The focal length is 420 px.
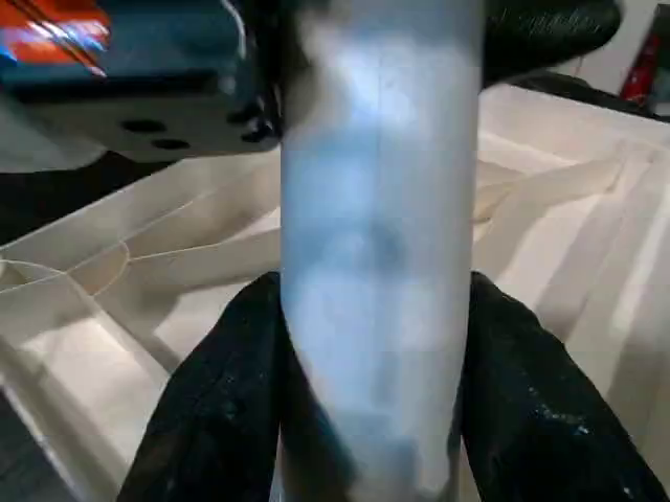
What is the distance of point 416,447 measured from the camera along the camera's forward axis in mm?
78

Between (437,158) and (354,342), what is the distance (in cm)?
3.7

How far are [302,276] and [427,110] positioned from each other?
39 millimetres

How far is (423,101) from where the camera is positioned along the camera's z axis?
0.072 m

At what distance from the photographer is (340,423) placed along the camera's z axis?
79 mm

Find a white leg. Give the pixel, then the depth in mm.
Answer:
[377,209], 75 mm

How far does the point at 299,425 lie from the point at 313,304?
0.085ft

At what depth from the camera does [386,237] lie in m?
0.075

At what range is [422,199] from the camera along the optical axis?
75mm

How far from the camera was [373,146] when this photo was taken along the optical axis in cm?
7.3

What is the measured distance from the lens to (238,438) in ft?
0.214

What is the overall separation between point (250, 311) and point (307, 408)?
0.075 feet

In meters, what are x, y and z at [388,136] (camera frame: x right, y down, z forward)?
(0.009, -0.021, 0.073)

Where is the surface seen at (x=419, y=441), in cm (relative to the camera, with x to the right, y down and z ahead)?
(1.6, 3.6, 7.9)

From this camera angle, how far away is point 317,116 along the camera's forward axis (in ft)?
0.248
